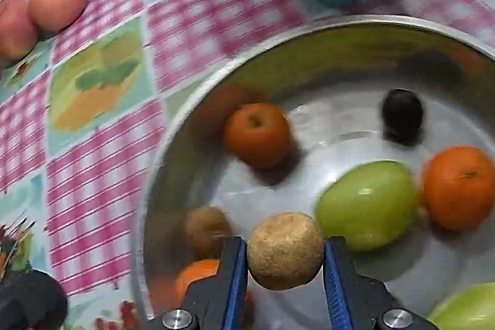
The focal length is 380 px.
Q1. What would you say the width of the tan round fruit @ (288, 240) is?
A1. 2.4 centimetres

Q2. From the camera, how far is the tan round fruit @ (288, 240)?
A2. 11.3 centimetres

Q3. The round steel tray @ (329, 72) from the tan round fruit @ (288, 240), distance?
A3. 14.1 centimetres

Q4. If you measured from the camera, would the green fruit @ (370, 204) or the round steel tray @ (329, 72) be closer?
A4. the green fruit

